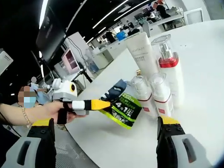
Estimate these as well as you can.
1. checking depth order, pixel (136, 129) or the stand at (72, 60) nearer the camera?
pixel (136, 129)
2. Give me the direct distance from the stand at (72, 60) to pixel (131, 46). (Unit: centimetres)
73.7
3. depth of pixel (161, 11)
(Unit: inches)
94.7
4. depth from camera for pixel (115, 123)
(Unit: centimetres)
26.5
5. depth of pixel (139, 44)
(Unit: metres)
0.156
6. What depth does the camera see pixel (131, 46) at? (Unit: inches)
6.8
